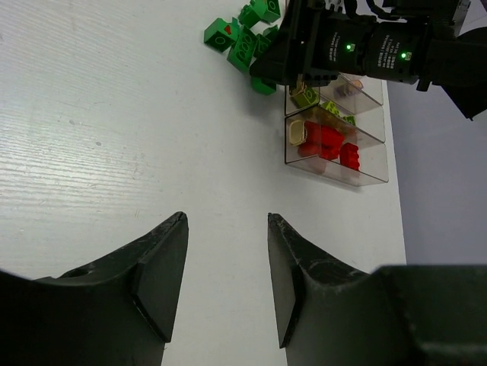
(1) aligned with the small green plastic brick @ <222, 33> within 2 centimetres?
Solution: no
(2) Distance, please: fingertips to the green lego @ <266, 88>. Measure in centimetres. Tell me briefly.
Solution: The green lego @ <266, 88> sits 33 centimetres from the gripper's fingertips.
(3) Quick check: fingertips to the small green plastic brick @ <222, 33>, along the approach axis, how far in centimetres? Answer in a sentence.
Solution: Moving straight along its axis, the tool tip reaches the level of the small green plastic brick @ <222, 33> after 30 centimetres.
